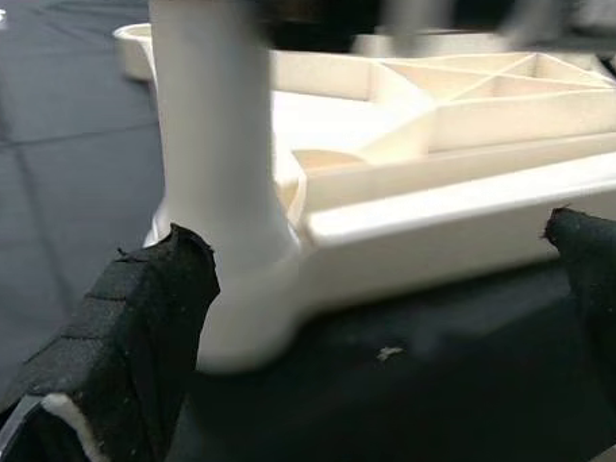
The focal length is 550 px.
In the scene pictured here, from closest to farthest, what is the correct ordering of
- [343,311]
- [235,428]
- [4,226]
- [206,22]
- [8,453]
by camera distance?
[8,453] < [206,22] < [235,428] < [343,311] < [4,226]

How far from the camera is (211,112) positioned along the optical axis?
6.11 inches

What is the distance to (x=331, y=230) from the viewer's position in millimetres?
209

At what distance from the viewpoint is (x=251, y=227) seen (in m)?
0.183

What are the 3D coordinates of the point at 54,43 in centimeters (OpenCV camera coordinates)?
(-25.4, -18.8, 55.2)

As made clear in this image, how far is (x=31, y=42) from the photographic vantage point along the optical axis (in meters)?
0.552

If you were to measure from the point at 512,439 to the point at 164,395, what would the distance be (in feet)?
0.578

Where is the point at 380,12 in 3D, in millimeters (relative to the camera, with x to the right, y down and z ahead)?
(18, -53, 128)

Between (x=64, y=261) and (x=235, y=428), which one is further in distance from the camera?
(x=64, y=261)

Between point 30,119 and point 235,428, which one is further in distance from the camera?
point 30,119

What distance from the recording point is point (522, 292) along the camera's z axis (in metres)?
0.245

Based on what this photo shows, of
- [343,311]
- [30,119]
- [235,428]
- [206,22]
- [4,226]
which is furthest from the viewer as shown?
[30,119]

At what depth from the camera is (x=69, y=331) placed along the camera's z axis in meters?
0.073

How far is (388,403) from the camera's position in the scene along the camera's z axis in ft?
0.654

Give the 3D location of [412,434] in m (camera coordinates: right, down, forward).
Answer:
(0.039, 0.075, 0.202)

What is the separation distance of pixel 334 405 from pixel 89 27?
570mm

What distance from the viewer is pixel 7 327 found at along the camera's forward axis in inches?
8.90

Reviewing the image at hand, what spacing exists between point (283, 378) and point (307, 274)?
39 millimetres

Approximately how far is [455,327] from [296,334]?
6.7 cm

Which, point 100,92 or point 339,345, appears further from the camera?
point 100,92

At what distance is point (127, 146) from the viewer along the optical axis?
36.7 cm

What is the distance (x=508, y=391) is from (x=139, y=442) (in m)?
0.180

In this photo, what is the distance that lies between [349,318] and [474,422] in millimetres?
64
